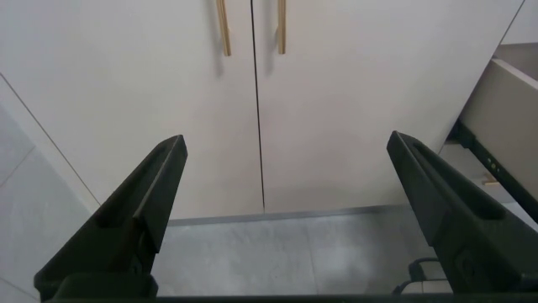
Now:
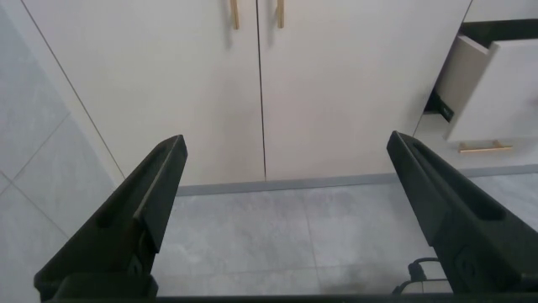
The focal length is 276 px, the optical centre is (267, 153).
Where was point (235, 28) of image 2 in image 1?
[227, 53]
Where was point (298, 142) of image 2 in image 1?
[302, 174]
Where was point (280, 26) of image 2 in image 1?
[281, 52]
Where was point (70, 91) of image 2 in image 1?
[32, 125]
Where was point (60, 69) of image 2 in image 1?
[17, 101]
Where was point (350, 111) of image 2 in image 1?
[362, 142]
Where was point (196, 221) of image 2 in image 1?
[187, 257]
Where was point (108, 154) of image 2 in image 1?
[85, 189]
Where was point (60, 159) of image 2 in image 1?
[20, 206]
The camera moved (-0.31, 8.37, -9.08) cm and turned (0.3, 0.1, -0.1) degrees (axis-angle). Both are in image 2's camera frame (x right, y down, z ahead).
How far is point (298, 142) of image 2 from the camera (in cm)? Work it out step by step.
In image 1: (302, 174)
Lens distortion: small
With the camera's turn undone = (302, 174) rotated by (-0.3, -0.1, 0.1) degrees = (301, 176)
Parallax in y = 176 − 142 = 34 px
Pixels from centre = 176 − 153 = 23 px
Depth = (focal length × move down − pixels from centre × move ahead) ÷ parallax = (276 × 8.37 − 23 × (-9.08)) ÷ 34 = (2310.12 − (-208.84)) ÷ 34 = 2518.96 ÷ 34 = 74.1 cm
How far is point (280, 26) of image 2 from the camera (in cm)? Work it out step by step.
In image 1: (281, 52)
Lens distortion: small
With the camera's turn undone = (281, 52) rotated by (-0.3, -0.1, 0.1) degrees = (281, 54)
Parallax in y = 54 − 26 = 28 px
Pixels from centre = 54 − 153 = -99 px
Depth = (focal length × move down − pixels from centre × move ahead) ÷ parallax = (276 × 8.37 − (-99) × (-9.08)) ÷ 28 = (2310.12 − 898.92) ÷ 28 = 1411.2 ÷ 28 = 50.4 cm
